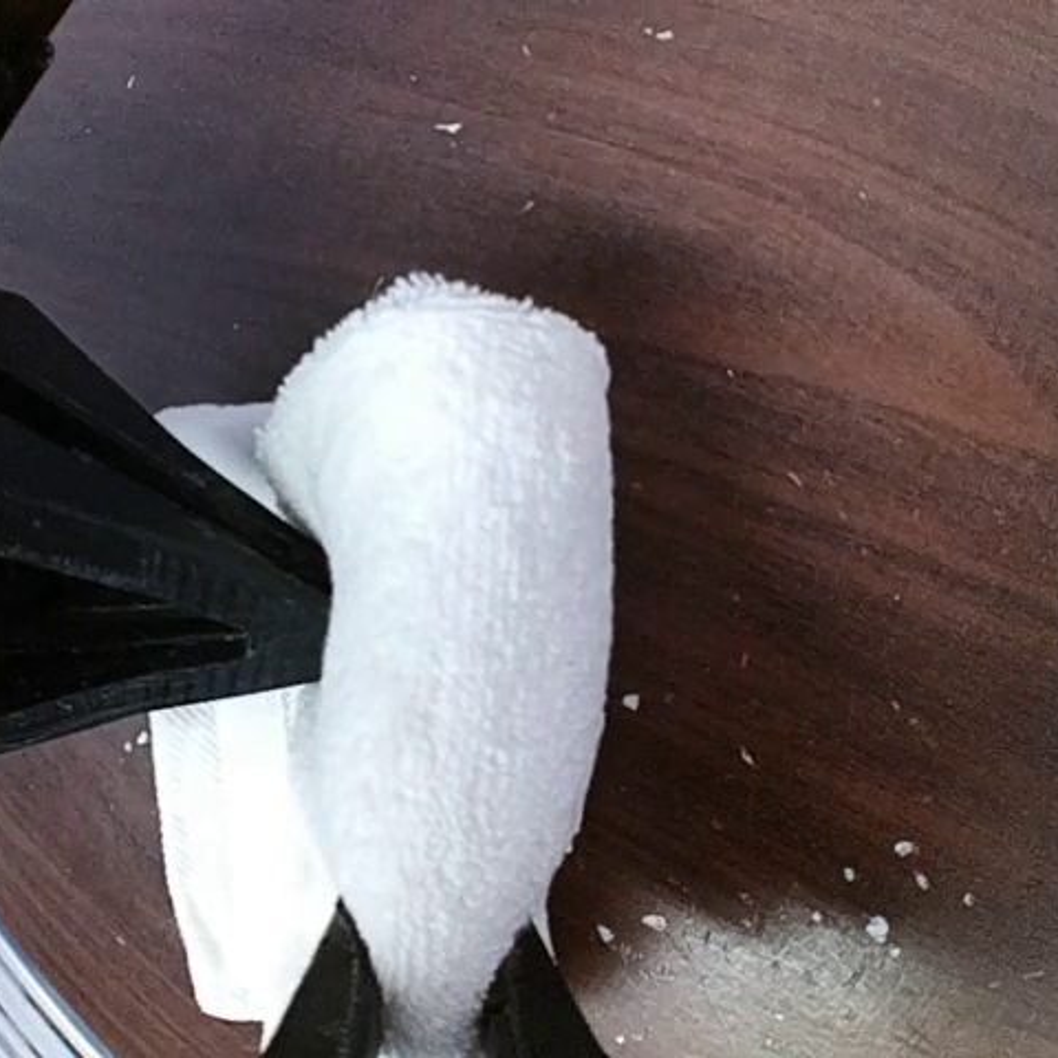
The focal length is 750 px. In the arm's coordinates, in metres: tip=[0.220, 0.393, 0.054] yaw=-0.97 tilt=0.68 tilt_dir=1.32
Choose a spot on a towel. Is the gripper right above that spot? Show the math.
Towel: pixel (406, 787)
Spot straight below the gripper: (537, 837)
Offset right in the image ≈ 0.005 m (measured parallel to the ground, though from here the point appears left of the landing spot)
Offset up in the image ≈ 0.025 m
Image right, in the arm's axes = (cos(yaw), sin(yaw)) = (cos(-0.97), sin(-0.97)) = (0.565, -0.825)
Image up, in the arm's axes = (-sin(yaw), cos(yaw)) = (0.825, 0.565)
Move = offset right * image right + offset up * image up = 0.005 * (0.565, -0.825) + 0.025 * (0.825, 0.565) = (0.023, 0.010) m
Target = tip + move = (0.220, 0.393) + (0.023, 0.010) = (0.243, 0.403) m
Length of the move = sqrt(0.023^2 + 0.010^2) = 0.025 m
Lined up (within 0.02 m)? 0.025 >= 0.02, so no
